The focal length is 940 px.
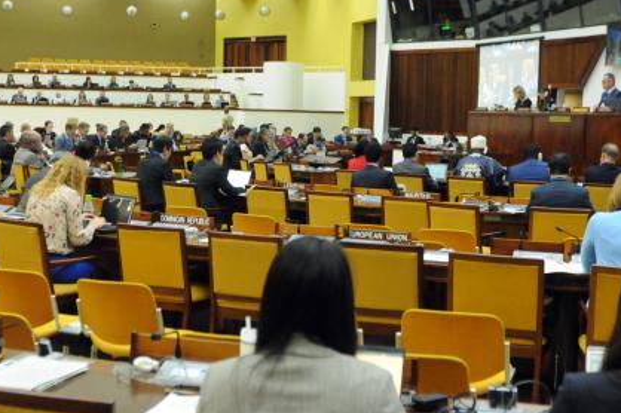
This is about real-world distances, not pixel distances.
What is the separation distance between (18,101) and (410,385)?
73.0ft

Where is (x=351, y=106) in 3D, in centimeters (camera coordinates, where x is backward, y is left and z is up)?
(-2831, -122, 302)

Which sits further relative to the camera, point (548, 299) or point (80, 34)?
point (80, 34)

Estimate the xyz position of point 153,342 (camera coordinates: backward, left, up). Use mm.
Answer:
(-3237, 541, -469)

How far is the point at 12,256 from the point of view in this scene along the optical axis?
5941 mm

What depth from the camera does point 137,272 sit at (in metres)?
5.82

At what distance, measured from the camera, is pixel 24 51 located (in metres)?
35.7

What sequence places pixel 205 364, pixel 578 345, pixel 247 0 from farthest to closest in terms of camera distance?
pixel 247 0 > pixel 578 345 > pixel 205 364

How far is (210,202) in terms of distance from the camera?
29.8 feet

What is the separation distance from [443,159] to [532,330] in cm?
1132

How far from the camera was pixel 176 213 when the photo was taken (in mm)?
7764

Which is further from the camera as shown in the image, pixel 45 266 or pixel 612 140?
pixel 612 140

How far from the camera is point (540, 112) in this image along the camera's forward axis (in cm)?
1528

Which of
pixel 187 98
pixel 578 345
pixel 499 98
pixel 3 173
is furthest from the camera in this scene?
pixel 187 98

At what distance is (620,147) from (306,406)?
1267 cm

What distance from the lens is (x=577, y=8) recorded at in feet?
59.2

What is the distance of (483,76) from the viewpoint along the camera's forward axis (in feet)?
70.1

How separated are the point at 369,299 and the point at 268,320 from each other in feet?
10.3

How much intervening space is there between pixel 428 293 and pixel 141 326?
2016 millimetres

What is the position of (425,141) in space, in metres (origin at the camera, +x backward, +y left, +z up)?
(-22.89, -2.78, 1.57)

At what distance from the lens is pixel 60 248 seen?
618cm

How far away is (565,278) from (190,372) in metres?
2.75

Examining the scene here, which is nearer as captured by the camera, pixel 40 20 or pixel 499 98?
pixel 499 98
